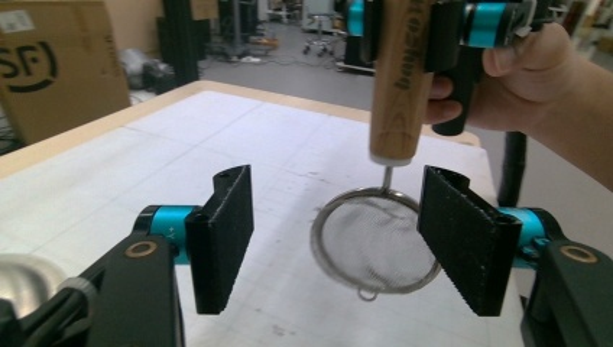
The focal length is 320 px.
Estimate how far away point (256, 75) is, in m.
2.96
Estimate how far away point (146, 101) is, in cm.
55.2
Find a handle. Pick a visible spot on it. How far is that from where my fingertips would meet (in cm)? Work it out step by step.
Where the fingertips would meet: pixel (333, 194), depth: about 11.4 cm
Handle: pixel (399, 80), depth: about 12.3 cm
Forward = object depth - fingertip depth = 12.3 - 11.4 = 0.9 cm
Right of the fingertips: about 2.7 cm
Down from the fingertips: about -4.4 cm
Straight-line distance = sqrt(forward^2 + right^2 + down^2) = sqrt(0.9^2 + 2.7^2 + (-4.4)^2) = 5.2 cm
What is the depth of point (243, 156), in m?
0.41
